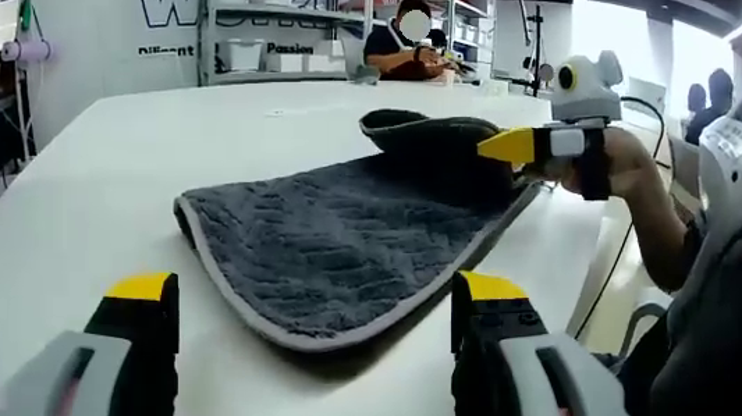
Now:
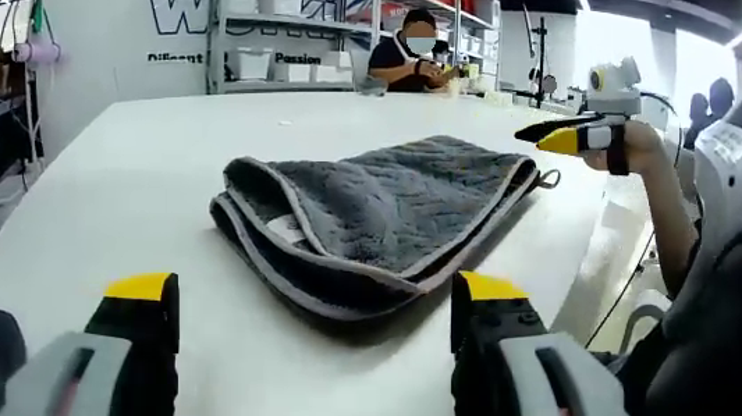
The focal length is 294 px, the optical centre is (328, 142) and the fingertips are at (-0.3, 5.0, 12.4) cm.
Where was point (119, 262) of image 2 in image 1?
[89, 269]
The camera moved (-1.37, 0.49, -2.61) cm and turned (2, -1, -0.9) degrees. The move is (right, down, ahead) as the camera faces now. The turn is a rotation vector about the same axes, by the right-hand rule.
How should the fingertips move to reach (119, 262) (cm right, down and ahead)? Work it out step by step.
Match in image 1: (89, 269)
Lens distortion: too large to triangulate
Depth ≈ 17.0 cm
Right of the camera ≈ -16.2 cm
Down from the camera ≈ 9.3 cm
Offset = (right, down, depth) − fingertips = (-16.2, 9.3, 17.0) − (-0.3, 5.0, 12.4) = (-15.9, 4.3, 4.6) cm
Between the fingers? no
